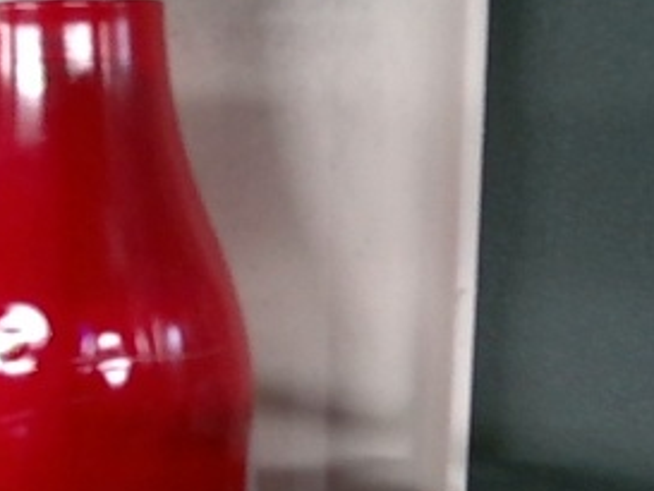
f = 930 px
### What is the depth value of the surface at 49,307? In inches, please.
around 4.8 inches

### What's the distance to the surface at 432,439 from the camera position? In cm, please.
around 17.6 centimeters

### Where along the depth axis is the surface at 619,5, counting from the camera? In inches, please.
around 6.2 inches

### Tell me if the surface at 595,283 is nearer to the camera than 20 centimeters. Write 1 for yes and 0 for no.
1

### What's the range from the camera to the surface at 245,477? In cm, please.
around 14.5 centimeters

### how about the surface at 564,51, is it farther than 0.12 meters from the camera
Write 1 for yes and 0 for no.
1

